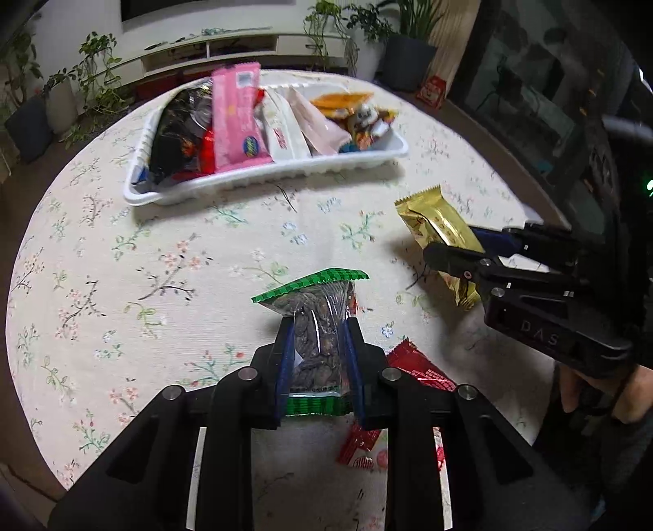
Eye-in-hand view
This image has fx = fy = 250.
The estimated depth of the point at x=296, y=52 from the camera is 133.1 centimetres.
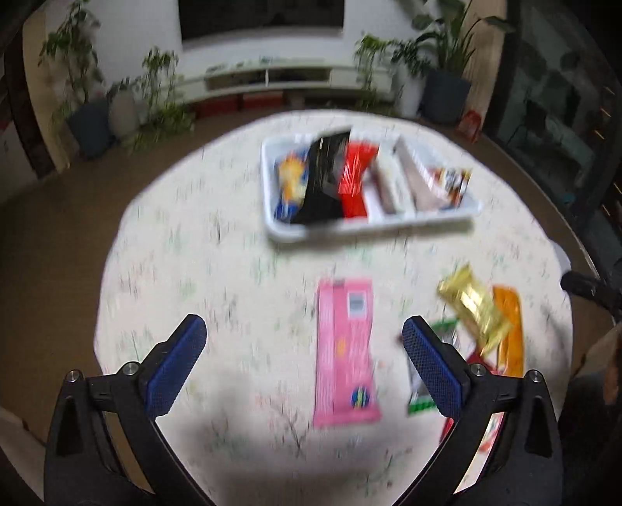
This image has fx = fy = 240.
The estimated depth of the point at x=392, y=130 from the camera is 43.7 centimetres.
